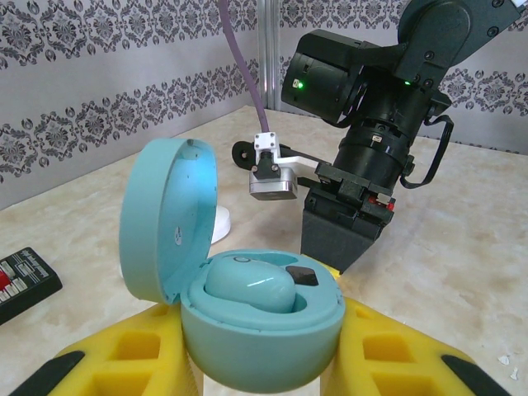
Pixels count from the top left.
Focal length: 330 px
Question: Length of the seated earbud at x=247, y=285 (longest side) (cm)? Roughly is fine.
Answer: 2 cm

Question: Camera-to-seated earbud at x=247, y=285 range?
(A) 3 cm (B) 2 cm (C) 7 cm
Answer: C

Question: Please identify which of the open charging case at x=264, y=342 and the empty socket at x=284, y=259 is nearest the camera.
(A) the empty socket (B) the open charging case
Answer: B

